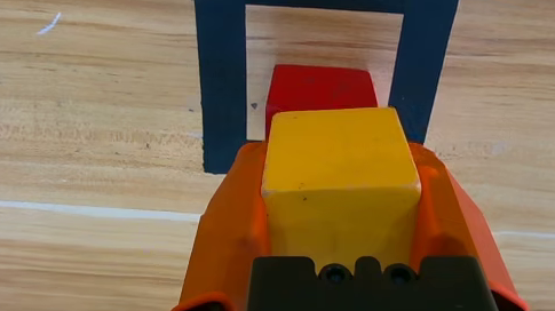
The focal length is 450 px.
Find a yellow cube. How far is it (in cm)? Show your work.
Location: (339, 181)
Opposite edges: (261, 189), (420, 189)
Span in the image = 420 - 261 = 159 px
Physical span ≈ 4.0 cm
Distance = focal length × physical span / span in the image = 450 × 4.0 / 159 = 11.3 cm
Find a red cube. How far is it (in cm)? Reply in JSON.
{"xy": [320, 88], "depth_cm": 17.6}
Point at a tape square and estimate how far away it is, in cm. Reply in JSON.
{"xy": [220, 55], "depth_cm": 18.5}
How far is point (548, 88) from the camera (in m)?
0.192
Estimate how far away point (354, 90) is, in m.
0.176
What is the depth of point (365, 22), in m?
0.178
